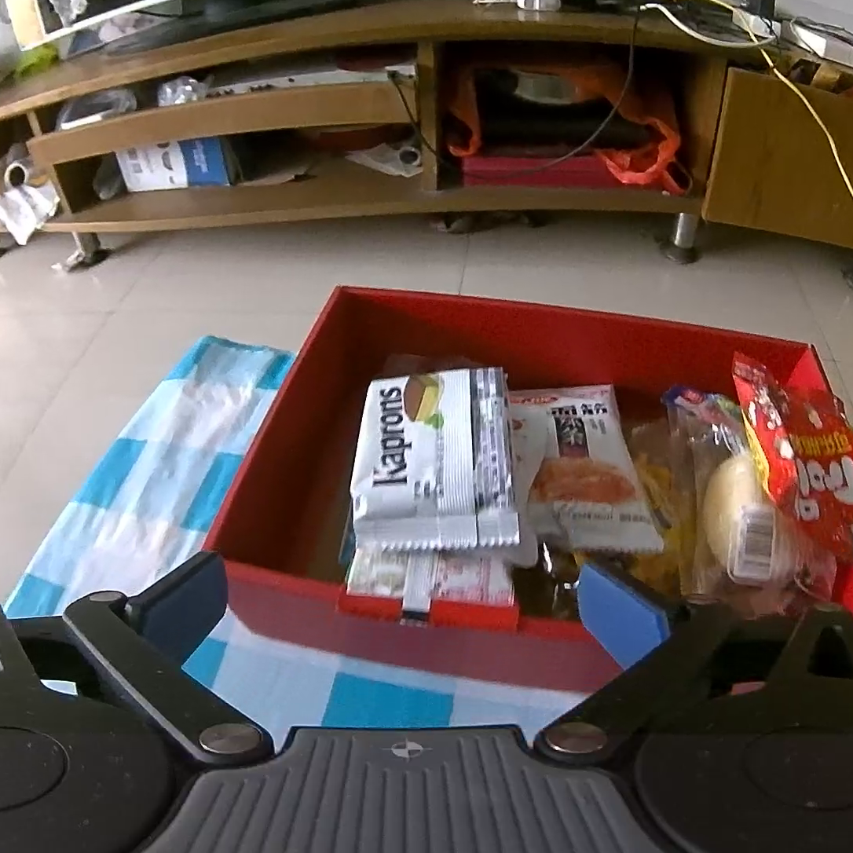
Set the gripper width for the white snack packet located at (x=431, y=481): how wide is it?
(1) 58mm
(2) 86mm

(1)

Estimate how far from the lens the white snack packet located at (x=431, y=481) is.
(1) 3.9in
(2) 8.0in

(2)

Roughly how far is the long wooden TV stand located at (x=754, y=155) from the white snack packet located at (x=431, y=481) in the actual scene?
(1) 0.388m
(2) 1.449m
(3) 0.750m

(3)

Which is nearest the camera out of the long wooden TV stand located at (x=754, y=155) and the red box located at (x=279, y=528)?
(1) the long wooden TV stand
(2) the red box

(2)

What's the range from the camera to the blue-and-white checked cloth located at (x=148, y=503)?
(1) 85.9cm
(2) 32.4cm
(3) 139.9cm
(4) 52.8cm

(2)

